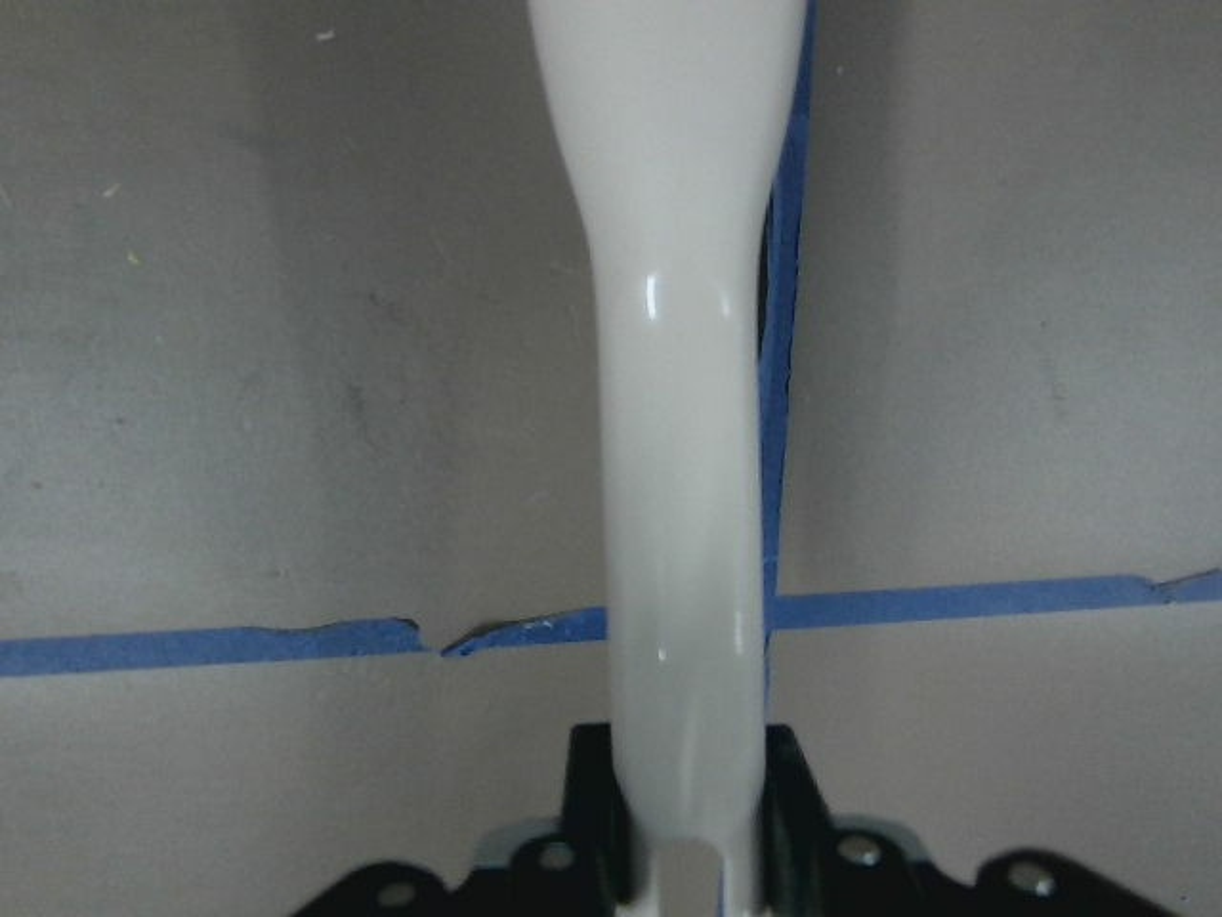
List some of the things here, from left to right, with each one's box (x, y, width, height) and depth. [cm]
blue tape: [0, 619, 428, 57]; 21.5 cm
blue tape: [443, 608, 164, 49]; 22.0 cm
blue tape: [758, 0, 57, 606]; 19.0 cm
blue tape: [769, 577, 411, 53]; 23.4 cm

